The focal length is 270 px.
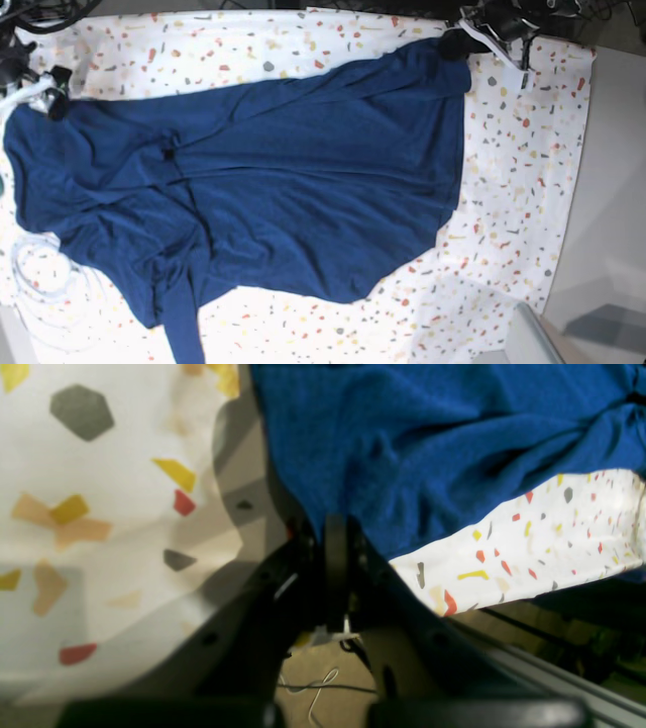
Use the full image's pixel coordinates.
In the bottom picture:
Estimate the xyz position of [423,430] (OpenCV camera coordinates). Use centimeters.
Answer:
(4.7, -5.7, 13.3)

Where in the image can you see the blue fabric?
(428, 439)

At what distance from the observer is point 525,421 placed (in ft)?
0.539

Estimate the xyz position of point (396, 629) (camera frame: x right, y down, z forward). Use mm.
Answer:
(17, 21, 70)

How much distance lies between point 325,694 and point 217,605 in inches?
46.33

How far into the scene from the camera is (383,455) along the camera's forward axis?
0.119 m

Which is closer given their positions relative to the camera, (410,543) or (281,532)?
(281,532)

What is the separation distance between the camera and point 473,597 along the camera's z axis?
16.1 cm

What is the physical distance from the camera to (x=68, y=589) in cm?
7.7

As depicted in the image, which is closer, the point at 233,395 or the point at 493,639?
the point at 233,395

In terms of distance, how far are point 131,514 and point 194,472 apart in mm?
24

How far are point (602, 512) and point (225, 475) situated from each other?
1.178 ft

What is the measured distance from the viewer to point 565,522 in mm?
238

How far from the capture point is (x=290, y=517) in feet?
0.358

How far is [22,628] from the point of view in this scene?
0.229 ft

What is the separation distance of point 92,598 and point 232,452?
0.207 ft

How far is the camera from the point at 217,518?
0.098m

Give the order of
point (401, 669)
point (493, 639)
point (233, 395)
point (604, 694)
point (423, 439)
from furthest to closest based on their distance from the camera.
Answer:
point (493, 639)
point (604, 694)
point (423, 439)
point (233, 395)
point (401, 669)
